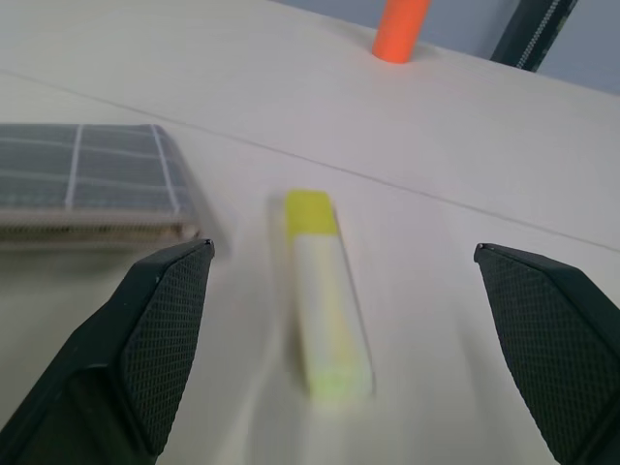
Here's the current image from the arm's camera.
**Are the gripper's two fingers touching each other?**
No, they're apart.

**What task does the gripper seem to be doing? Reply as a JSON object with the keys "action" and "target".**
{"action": "reaching to pick up", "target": "pale stick-shaped object with a yellow-green end"}

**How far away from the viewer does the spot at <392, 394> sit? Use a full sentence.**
The camera depth at the spot at <392, 394> is 0.152 m.

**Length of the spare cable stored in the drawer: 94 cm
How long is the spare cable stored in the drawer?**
94 cm

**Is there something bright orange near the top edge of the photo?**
Yes, a bright orange object stands near the top edge.

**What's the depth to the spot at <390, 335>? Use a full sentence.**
The spot at <390, 335> is at a depth of 0.171 m.

